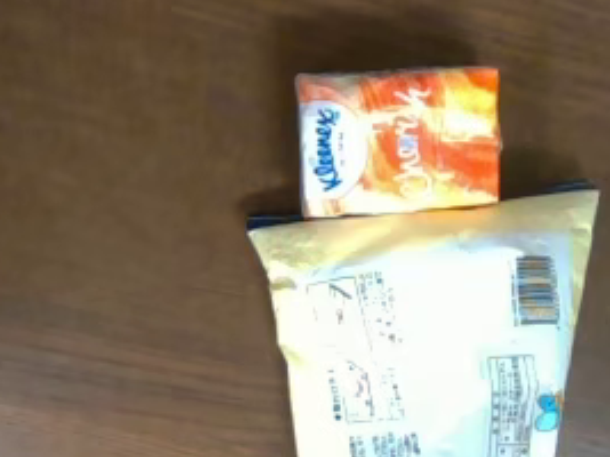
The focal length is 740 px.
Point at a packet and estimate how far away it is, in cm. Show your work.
Location: (400, 126)
Opposite edges: (301, 147), (497, 136)
Apparent size = √((497 - 301)² + (147 - 136)²) = 196 px
Physical size ≈ 7.2 cm
Depth = focal length · physical size / apparent size = 740 · 7.2 / 196 = 27.2 cm
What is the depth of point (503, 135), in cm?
30.0
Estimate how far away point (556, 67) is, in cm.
29.5
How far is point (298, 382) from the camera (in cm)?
29.1
